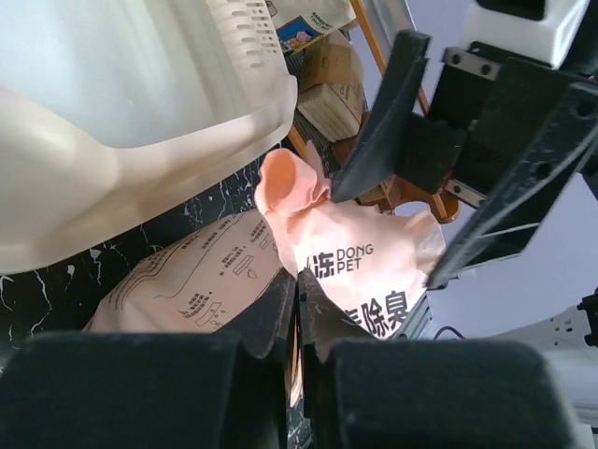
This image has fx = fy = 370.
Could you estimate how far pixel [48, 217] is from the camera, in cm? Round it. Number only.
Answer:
16
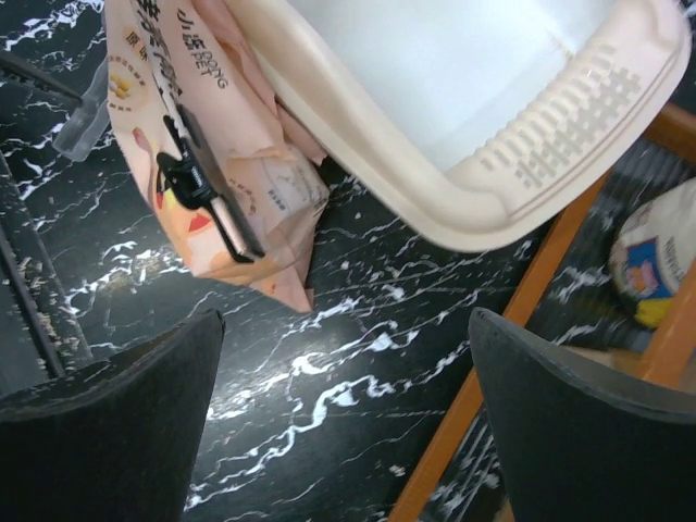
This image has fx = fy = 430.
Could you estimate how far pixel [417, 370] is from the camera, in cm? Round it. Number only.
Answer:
40
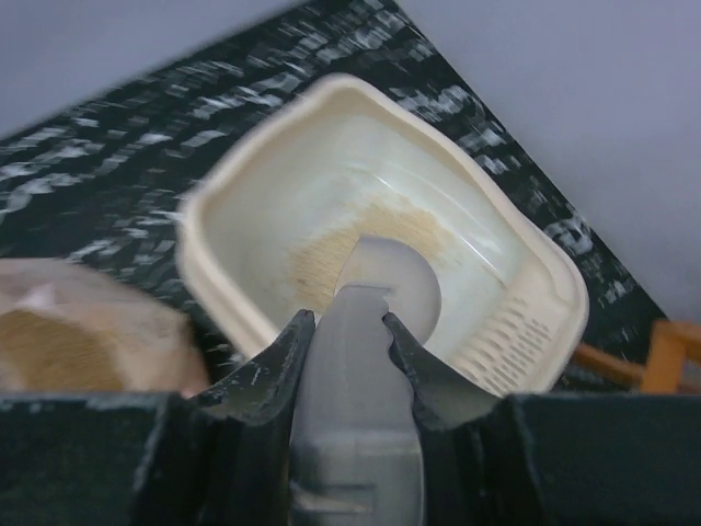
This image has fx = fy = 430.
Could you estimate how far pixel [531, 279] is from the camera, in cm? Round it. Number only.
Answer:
40
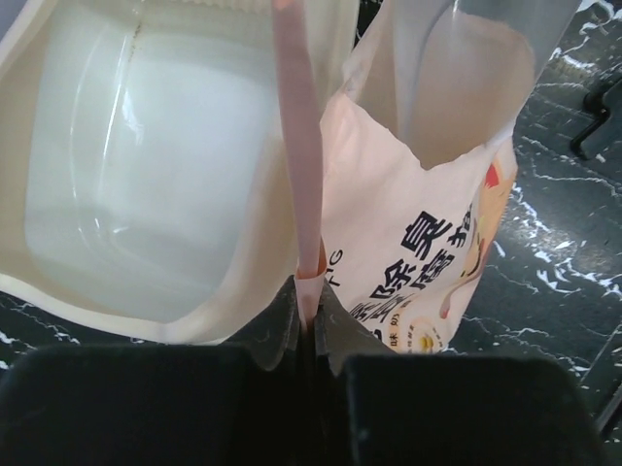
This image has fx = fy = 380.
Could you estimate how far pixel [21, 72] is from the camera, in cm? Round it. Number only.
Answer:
31
